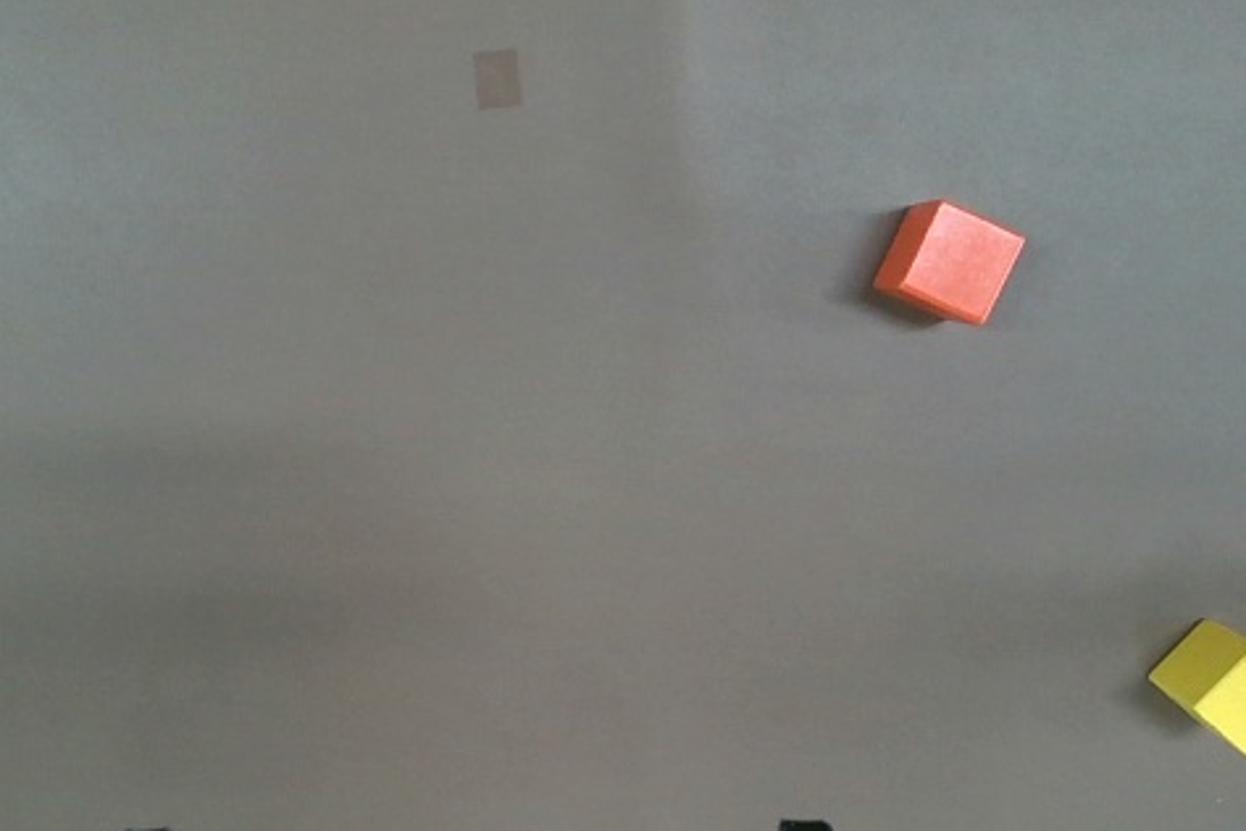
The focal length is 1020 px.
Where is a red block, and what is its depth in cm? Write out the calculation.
Position in the image: (950, 256)
Opposite edges: (898, 237), (1002, 286)
Apparent span = sqrt((1002 - 898)**2 + (286 - 237)**2) = 115 px
Physical span ~ 5.8 cm
Depth = focal length * physical span / apparent span = 1020 * 5.8 / 115 = 51.4 cm
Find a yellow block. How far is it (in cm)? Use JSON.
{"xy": [1218, 677], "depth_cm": 56.4}
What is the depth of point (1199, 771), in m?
0.62
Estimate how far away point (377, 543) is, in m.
0.59
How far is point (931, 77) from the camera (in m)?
0.54
